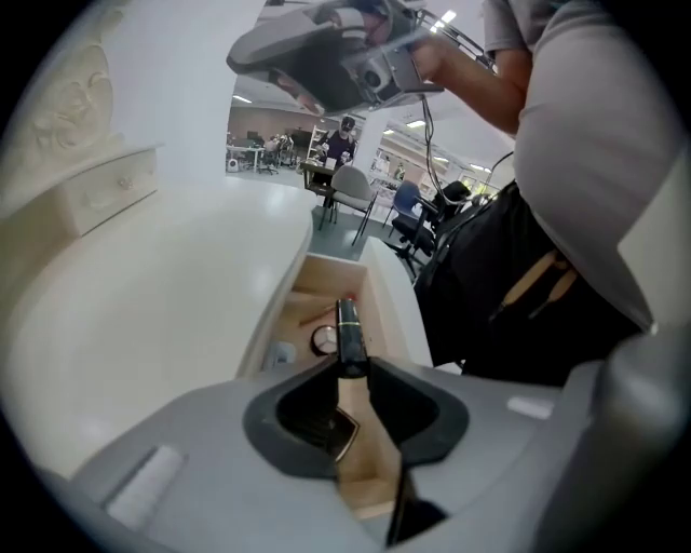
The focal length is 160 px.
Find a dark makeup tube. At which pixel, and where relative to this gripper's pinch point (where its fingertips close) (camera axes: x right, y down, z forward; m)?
[348,329], offset (-0.009, -0.014, 0.006)

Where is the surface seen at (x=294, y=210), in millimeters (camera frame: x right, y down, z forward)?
(-91, -107, 246)

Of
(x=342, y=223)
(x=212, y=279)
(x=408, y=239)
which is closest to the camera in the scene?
(x=212, y=279)

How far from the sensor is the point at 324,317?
0.930 ft

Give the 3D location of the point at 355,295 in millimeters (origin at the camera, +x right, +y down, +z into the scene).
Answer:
(12, 39, 323)

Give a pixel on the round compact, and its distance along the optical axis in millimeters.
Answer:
[322, 340], 234 millimeters

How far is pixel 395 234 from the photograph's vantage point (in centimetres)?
250.7

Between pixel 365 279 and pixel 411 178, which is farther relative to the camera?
pixel 411 178

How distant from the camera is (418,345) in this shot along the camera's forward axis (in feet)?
0.540

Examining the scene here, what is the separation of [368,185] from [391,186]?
1.666 meters

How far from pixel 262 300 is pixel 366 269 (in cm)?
20.8

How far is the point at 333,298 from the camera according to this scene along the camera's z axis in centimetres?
31.9

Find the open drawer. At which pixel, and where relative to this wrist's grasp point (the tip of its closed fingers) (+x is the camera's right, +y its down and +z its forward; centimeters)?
[324, 283], offset (-5.6, -3.9, 19.4)

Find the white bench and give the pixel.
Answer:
(162,301)

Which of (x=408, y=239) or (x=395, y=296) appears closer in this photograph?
(x=395, y=296)

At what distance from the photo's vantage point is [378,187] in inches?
108.28

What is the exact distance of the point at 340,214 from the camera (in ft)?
8.243

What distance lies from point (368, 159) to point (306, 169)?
0.968 meters

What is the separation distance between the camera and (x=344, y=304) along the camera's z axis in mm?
134

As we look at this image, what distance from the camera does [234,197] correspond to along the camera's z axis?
226mm

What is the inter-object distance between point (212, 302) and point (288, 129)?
447.1cm
